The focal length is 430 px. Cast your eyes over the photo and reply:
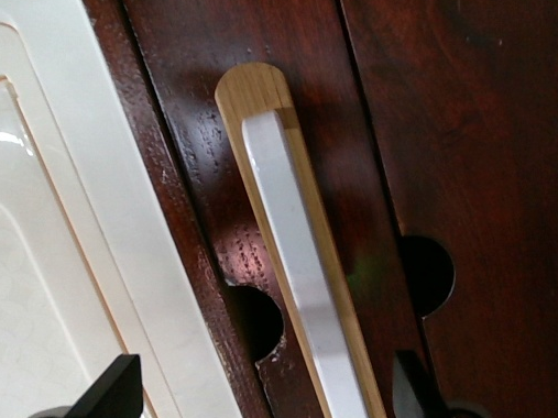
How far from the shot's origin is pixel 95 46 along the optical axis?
0.556ft

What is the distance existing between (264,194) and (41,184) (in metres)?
0.101

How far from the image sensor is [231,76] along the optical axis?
0.554ft

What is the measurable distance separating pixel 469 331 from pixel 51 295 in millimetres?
194

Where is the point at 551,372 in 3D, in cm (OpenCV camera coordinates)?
(13.5, 8.1, 20.6)

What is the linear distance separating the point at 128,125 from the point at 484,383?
0.206 meters

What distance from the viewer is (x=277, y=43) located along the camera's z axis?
169mm

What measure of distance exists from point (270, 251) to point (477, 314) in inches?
4.03

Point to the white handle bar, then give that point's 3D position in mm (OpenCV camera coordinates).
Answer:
(294, 250), at (6, 15, 155)

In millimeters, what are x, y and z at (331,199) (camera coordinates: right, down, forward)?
(23, -4, 184)

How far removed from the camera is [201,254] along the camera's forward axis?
0.627 ft

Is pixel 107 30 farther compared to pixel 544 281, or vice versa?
pixel 544 281

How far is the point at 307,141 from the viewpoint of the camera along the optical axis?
0.178 metres

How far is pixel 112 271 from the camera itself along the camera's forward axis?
0.636 feet

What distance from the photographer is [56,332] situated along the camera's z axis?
0.203 meters

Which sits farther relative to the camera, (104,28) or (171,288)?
(171,288)

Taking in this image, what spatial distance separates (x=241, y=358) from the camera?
0.669 ft
